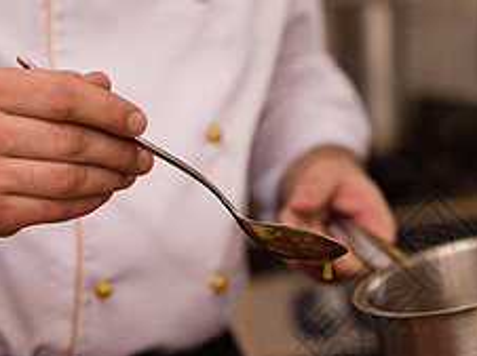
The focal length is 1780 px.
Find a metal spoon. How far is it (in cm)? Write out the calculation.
Pixel: (250, 226)
Edge pixels: (17, 62), (330, 260)
Size in the image = √((330 − 17)² + (260 − 62)²) = 370 px
Real size ≈ 20.1 cm
Distance = focal length × real size / size in the image = 1780 × 20.1 / 370 = 96.7 cm
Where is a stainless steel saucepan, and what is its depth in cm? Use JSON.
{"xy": [469, 319], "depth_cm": 95.9}
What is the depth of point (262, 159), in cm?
125.6
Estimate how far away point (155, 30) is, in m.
1.12
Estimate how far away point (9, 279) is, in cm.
108.8
